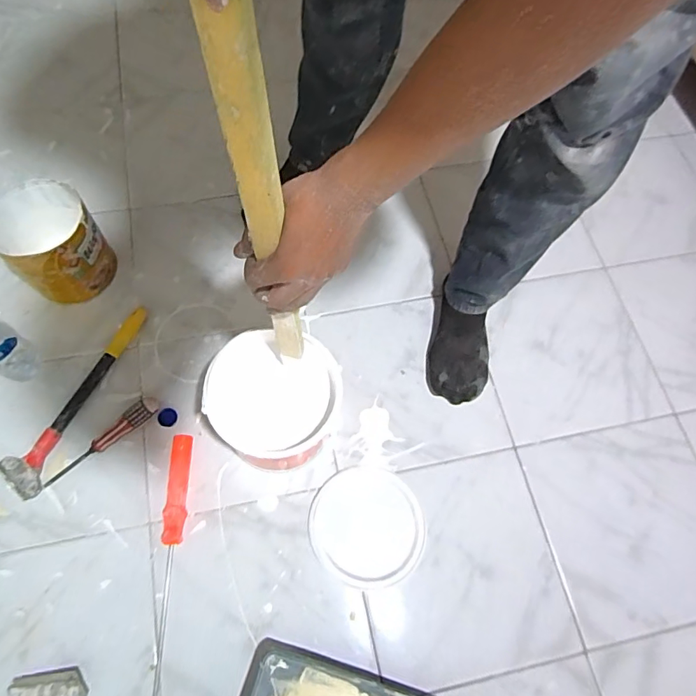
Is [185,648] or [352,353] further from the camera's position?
[352,353]

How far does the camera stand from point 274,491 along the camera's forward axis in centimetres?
77.3

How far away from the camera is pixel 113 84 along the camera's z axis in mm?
1087

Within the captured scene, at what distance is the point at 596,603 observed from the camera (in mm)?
769

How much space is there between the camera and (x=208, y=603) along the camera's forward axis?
2.325 feet

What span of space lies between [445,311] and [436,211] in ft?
0.821

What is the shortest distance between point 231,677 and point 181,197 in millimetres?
870

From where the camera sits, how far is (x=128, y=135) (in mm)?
1034

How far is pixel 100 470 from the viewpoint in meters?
0.761

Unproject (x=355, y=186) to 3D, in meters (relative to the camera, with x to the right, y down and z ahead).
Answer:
(0.006, -0.131, 0.390)

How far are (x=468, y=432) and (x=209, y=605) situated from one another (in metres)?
0.493

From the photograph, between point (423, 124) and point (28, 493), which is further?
point (28, 493)

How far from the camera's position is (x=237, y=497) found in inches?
30.20

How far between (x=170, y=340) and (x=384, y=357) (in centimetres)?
38.8

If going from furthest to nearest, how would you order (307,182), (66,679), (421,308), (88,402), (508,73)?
(421,308), (88,402), (66,679), (307,182), (508,73)

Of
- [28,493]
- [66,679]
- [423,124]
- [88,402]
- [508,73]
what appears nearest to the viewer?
[508,73]

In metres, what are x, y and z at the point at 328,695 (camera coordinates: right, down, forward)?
(-0.028, 0.467, 0.653)

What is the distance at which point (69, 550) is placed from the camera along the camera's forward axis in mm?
718

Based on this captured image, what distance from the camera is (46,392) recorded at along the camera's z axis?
31.57 inches

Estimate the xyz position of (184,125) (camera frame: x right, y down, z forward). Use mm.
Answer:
(-369, -503, 1067)

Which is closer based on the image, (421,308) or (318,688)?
(318,688)

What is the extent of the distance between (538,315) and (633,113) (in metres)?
0.486

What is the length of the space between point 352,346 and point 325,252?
1.511 ft
